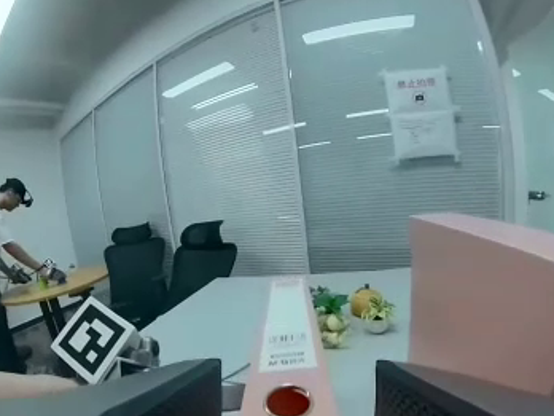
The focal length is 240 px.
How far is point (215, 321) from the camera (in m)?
0.748
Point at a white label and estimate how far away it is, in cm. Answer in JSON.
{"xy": [288, 348], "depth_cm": 18.2}
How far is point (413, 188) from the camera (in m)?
1.156
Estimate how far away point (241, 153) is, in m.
1.452
